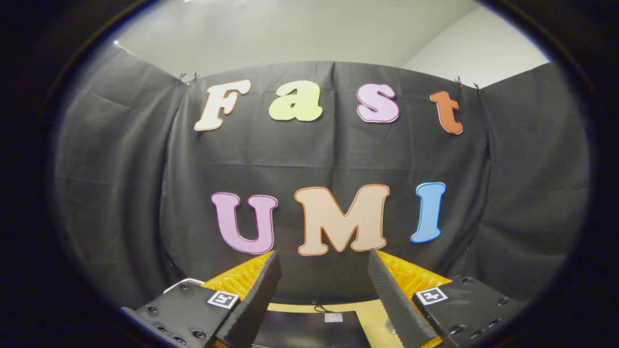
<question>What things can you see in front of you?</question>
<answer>Colorful letters, black curtain, gripper fingers, square markers</answer>
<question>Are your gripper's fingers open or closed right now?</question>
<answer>They are open, with a clear gap between them.</answer>
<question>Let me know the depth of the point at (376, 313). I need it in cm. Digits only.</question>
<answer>50.9</answer>
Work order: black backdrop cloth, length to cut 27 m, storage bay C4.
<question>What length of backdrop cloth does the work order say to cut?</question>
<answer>The work order says to cut 27 m of backdrop cloth.</answer>
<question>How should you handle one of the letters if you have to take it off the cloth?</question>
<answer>Grip it gently by its edge and peel it away slowly so that neither the letter nor the cloth gets damaged.</answer>
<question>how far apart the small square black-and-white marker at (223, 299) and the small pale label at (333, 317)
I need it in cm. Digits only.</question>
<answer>67.5</answer>
